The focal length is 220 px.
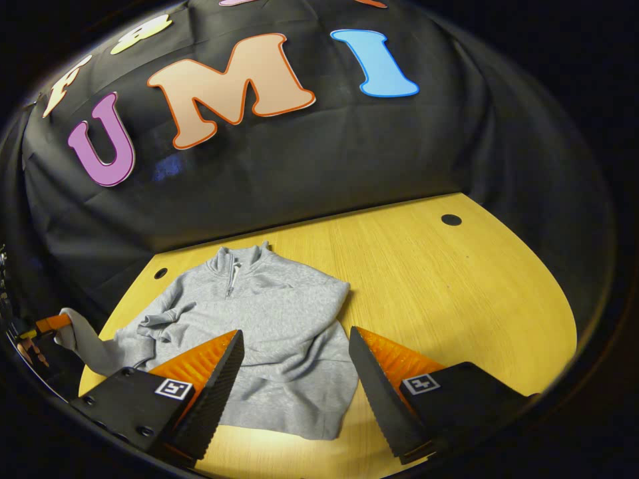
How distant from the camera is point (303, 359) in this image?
0.245m

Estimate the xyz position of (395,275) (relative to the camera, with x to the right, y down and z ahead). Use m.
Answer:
(0.148, 0.078, 0.389)

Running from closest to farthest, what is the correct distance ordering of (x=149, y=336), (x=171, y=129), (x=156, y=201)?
(x=149, y=336) → (x=171, y=129) → (x=156, y=201)

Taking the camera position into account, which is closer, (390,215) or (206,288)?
(206,288)

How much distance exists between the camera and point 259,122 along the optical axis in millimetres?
434

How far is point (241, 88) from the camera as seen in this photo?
36.6 cm

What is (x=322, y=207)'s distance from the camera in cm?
60.2

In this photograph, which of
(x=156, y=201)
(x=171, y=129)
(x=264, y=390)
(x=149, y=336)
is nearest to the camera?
(x=264, y=390)

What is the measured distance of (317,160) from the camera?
1.682ft

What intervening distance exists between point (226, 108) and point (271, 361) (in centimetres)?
59.0

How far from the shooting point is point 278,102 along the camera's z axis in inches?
16.14

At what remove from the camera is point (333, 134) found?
1.558 feet

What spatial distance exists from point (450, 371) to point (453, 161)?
0.677 metres

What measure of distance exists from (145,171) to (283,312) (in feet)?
1.856

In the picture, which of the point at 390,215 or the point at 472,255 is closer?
the point at 472,255

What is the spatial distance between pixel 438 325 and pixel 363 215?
41.0 centimetres

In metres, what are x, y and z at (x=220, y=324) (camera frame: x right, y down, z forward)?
(-0.177, 0.178, 0.331)

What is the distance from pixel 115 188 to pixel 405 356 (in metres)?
0.792

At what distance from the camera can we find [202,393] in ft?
0.190

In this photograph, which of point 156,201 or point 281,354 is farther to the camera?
point 156,201

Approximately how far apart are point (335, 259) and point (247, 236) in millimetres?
313

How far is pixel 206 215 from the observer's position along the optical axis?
22.26 inches

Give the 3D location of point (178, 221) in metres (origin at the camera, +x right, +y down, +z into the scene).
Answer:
(-0.435, -0.068, 0.556)
